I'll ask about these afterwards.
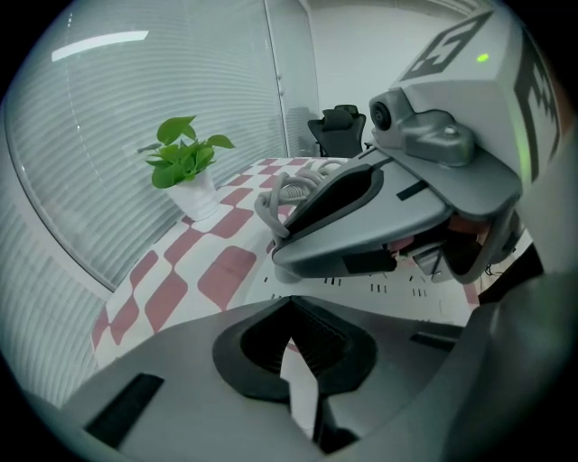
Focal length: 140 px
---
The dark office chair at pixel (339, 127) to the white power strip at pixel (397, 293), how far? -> 1287 mm.
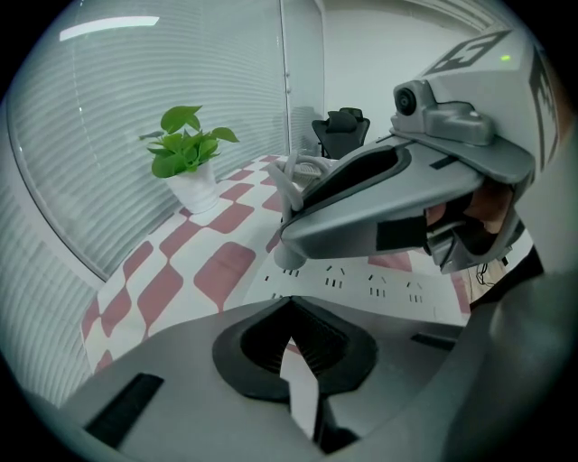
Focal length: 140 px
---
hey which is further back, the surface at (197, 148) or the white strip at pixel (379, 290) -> The surface at (197, 148).
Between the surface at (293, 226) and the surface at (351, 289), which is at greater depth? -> The surface at (351, 289).
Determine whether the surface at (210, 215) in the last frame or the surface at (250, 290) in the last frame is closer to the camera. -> The surface at (250, 290) in the last frame.
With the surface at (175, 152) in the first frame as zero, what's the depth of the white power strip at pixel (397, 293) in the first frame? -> -84 mm.
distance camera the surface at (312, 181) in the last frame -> 107 mm.
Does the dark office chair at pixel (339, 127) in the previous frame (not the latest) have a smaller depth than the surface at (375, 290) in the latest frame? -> No.
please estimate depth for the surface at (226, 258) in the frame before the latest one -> 194 mm.
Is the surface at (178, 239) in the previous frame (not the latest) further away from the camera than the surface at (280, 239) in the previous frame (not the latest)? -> Yes.
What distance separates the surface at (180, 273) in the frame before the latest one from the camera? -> 180 mm.
